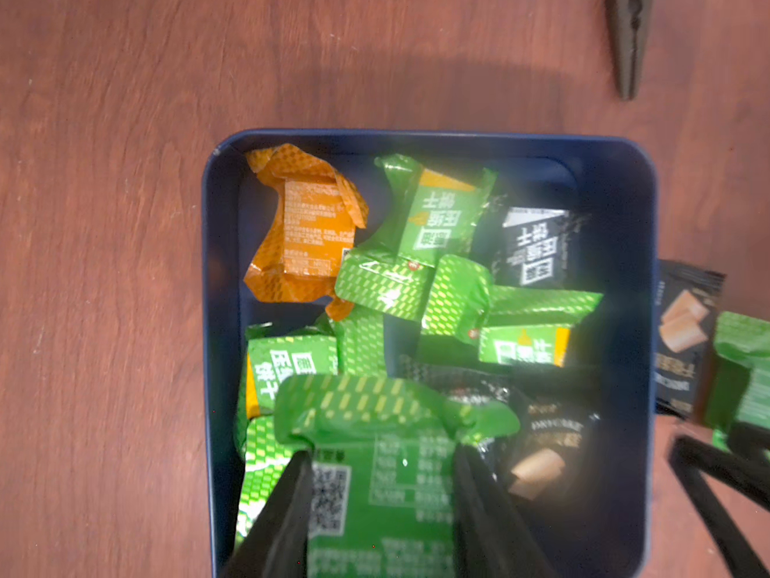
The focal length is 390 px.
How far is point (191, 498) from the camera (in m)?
0.205
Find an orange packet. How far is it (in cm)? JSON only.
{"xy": [323, 210], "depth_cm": 18.7}
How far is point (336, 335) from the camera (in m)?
0.177
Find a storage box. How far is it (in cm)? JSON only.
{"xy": [591, 176], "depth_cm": 20.6}
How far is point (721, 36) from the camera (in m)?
0.230
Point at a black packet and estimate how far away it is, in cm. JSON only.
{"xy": [688, 290], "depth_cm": 22.1}
